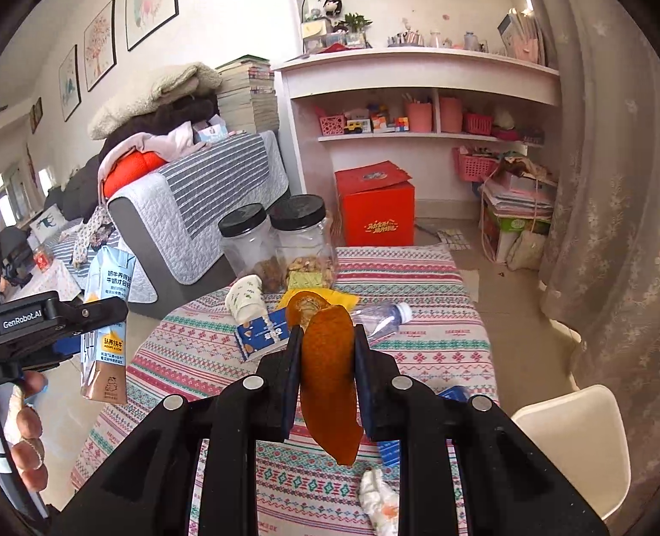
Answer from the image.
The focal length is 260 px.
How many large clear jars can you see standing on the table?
Two
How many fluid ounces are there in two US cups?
There are 16 US fluid ounces in two US cups.
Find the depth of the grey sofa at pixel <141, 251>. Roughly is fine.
approximately 58 centimetres
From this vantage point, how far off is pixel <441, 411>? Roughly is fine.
approximately 6 centimetres
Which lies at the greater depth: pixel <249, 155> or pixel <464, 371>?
pixel <249, 155>
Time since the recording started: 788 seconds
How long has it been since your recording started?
It has been 788 seconds since the recording started.
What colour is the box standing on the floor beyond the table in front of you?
Red
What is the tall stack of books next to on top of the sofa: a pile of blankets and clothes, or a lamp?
A pile of blankets and clothes
